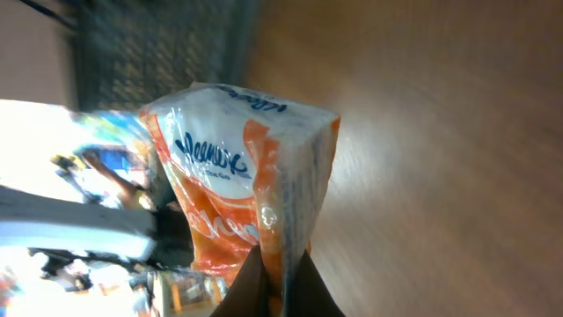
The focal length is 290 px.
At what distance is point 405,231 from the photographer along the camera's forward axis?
0.217 m

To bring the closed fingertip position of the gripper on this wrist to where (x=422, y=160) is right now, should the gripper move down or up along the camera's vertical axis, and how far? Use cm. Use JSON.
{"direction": "up", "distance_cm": 3.2}

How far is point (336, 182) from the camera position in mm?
287

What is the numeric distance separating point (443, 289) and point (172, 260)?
37.4 centimetres

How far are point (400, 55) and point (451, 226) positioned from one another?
130 millimetres

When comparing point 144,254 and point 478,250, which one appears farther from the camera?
point 144,254

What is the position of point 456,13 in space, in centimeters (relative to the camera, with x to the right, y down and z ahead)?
(11.4, -9.2, 18.1)

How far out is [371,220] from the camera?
0.248 metres

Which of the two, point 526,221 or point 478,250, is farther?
point 478,250

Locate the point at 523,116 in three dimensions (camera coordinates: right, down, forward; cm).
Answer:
(13.1, -2.2, 15.1)

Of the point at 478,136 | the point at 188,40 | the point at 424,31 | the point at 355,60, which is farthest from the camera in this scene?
the point at 188,40

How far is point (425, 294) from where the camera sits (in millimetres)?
203

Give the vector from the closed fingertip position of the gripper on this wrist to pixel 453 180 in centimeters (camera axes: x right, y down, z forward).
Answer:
(11.4, -2.0, 9.0)

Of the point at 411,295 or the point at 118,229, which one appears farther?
the point at 118,229

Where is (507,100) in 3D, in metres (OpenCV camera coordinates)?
(0.128, -0.032, 0.158)

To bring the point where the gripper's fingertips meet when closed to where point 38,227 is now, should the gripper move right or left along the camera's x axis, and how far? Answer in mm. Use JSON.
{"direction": "left", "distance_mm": 287}

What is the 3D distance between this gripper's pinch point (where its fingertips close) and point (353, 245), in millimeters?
193

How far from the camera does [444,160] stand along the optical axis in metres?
0.190

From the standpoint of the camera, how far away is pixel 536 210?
0.484 ft

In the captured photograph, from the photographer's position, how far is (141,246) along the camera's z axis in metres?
0.409

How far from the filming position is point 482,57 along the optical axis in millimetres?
168

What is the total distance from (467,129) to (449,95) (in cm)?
2.6

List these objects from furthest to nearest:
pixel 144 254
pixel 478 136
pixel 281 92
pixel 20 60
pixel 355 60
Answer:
pixel 20 60 → pixel 144 254 → pixel 281 92 → pixel 355 60 → pixel 478 136

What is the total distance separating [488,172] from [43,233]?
455 millimetres

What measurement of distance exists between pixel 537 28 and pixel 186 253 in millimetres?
456

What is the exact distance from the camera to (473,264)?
17.5 centimetres

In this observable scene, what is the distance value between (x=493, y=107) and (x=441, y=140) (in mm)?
36
